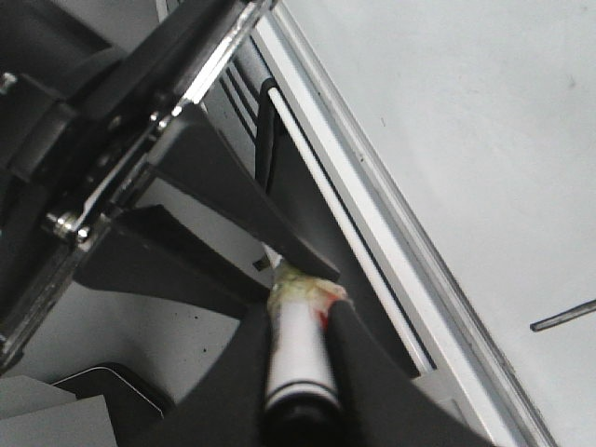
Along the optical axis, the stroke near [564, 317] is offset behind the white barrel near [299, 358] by 10.2 centimetres.
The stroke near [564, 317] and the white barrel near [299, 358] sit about 14.9 centimetres from each other.
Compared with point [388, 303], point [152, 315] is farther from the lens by 69.7 centimetres.
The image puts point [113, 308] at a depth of 104.1 centimetres.
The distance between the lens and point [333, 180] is 35.3 centimetres.
